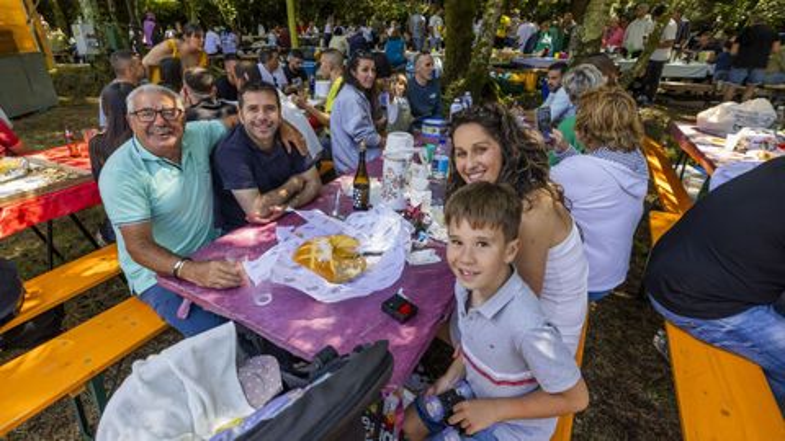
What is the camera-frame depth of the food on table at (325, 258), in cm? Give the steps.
Edge pixels: (292, 258), (365, 258)
True span parallel to the image plane ≈ 32.9 cm
Span in pixels = 365 − 292 = 73 px
Focal length ≈ 440 px
Distance = focal length × true span ÷ span in pixels = 440 × 32.9 ÷ 73 = 198.3 cm
